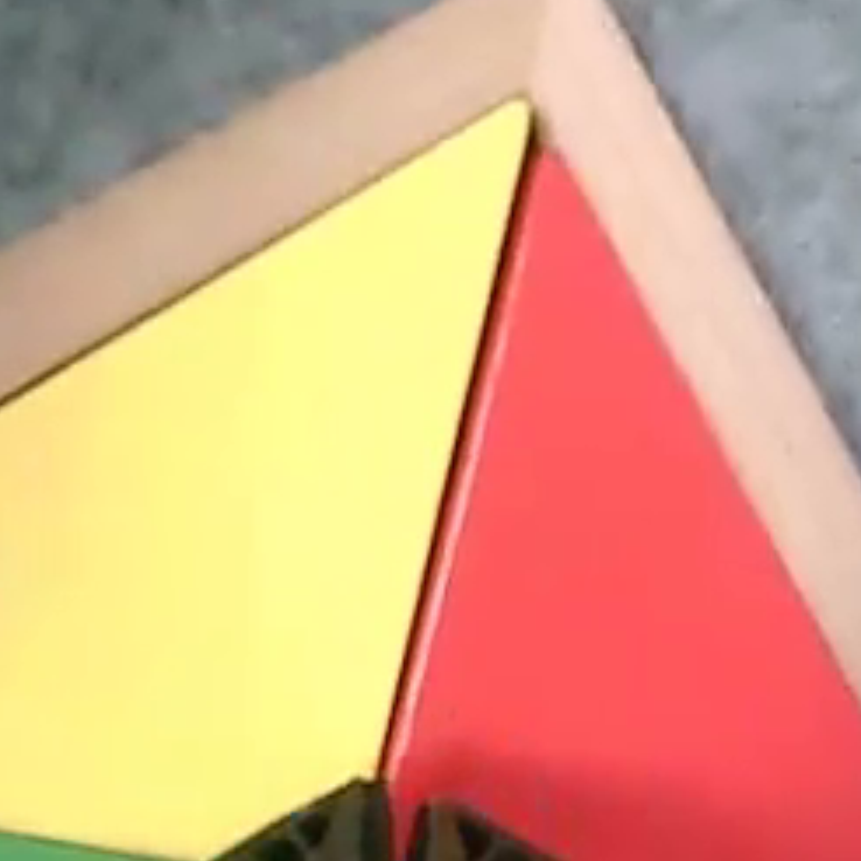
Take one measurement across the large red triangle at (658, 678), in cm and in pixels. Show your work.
True size ≈ 3.7 cm
Opposite edges: (437, 800), (802, 599)
Size in the image = √((802 - 437)² + (800 - 599)²) = 417 px
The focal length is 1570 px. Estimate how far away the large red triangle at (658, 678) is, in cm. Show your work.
Distance = focal length · true size / size in the image = 1570 · 3.7 / 417 = 13.9 cm
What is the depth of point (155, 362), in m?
0.130
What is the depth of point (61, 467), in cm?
12.9
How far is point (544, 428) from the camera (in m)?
0.137
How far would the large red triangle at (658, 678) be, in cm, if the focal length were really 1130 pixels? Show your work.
Distance = focal length · true size / size in the image = 1130 · 3.7 / 417 = 10.0 cm
